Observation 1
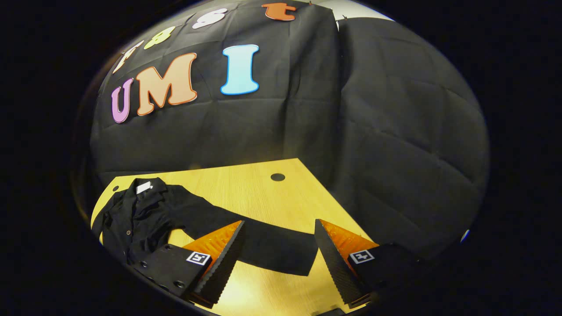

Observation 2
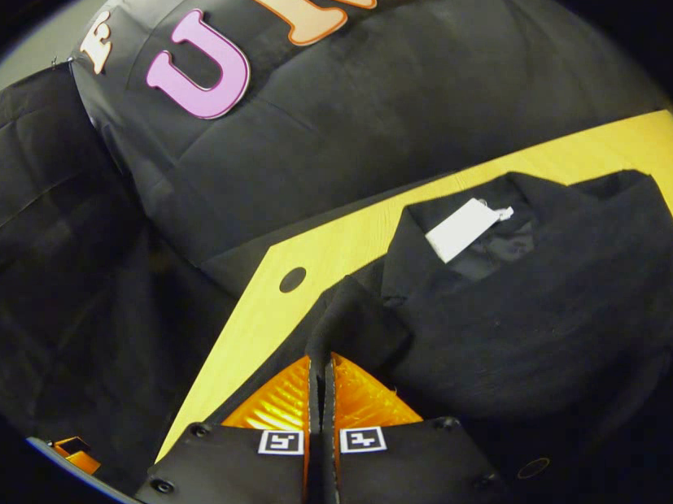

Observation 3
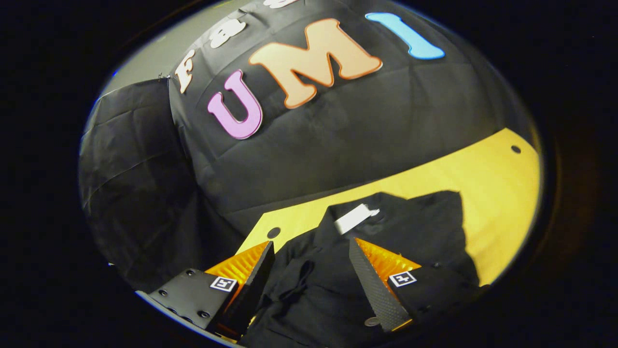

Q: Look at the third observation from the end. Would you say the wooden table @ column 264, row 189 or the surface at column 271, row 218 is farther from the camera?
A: the wooden table @ column 264, row 189
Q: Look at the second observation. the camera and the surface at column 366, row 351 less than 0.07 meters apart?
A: no
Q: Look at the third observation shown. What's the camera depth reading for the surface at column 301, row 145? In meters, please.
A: 0.536 meters
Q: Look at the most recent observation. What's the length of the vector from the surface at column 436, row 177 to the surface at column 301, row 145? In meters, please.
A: 0.436 meters
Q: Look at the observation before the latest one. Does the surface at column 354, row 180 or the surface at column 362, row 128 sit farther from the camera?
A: the surface at column 354, row 180
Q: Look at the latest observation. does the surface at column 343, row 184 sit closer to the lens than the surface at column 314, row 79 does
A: no
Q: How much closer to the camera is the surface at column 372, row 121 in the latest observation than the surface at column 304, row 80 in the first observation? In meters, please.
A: 0.088 meters
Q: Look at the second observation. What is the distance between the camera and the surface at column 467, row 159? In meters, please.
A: 0.425 meters
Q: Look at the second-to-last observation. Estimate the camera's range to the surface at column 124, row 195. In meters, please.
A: 0.583 meters
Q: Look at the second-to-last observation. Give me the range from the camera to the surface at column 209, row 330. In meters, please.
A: 0.646 meters
